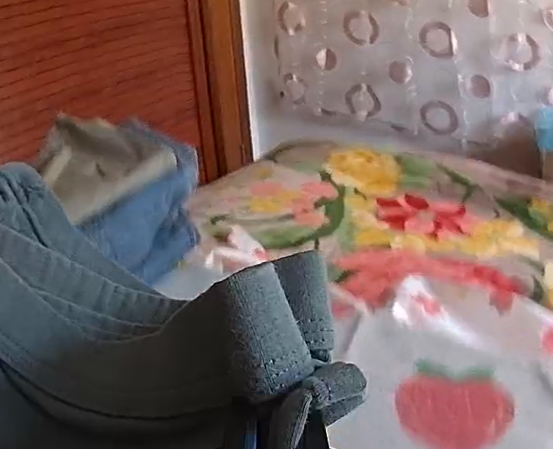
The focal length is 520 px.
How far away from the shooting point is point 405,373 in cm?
34.4

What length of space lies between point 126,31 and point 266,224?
53.2cm

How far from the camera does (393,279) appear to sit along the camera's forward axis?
0.865 meters

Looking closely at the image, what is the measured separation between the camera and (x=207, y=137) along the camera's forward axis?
1393 millimetres

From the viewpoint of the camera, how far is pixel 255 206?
114.4cm

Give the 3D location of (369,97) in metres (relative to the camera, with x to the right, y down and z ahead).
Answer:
(0.383, -0.530, 2.116)

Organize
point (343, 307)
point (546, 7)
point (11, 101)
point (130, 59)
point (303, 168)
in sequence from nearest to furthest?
point (343, 307)
point (11, 101)
point (130, 59)
point (303, 168)
point (546, 7)

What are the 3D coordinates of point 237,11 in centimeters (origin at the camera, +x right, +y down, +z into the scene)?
(-16.6, -93.7, 216.7)

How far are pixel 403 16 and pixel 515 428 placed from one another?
189.6 centimetres

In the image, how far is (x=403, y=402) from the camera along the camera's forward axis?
1.046 feet

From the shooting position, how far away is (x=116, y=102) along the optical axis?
1097mm

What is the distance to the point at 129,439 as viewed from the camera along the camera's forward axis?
0.144 m

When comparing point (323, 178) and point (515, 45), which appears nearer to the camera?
point (323, 178)

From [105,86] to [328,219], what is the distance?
55.1cm

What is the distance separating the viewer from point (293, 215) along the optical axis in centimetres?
109.1

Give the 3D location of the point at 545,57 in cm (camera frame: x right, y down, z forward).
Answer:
(98.6, -64.5, 170.0)

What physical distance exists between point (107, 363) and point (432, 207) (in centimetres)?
109.3

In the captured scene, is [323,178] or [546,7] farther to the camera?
[546,7]

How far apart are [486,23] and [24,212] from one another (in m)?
1.946

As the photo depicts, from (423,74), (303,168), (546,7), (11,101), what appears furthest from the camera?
(423,74)

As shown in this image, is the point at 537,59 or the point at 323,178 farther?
the point at 537,59

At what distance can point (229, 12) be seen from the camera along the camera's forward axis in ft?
6.928

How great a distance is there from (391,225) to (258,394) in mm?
1012
